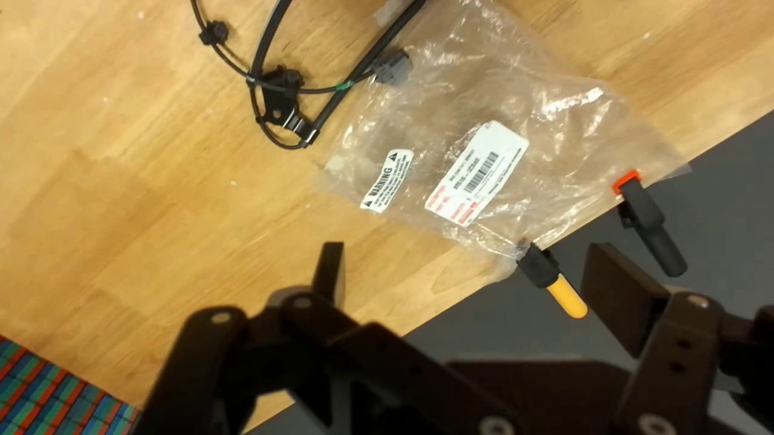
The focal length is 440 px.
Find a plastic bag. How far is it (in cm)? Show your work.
Pixel: (490, 100)
Edges: (441, 232), (566, 68)
Size in the image = √((566 − 441)² + (232 − 68)²) = 206 px
Real size ≈ 19.5 cm
Depth = focal length × real size / size in the image = 440 × 19.5 / 206 = 41.7 cm
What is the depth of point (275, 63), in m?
0.38
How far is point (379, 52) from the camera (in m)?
0.37
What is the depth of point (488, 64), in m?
0.38
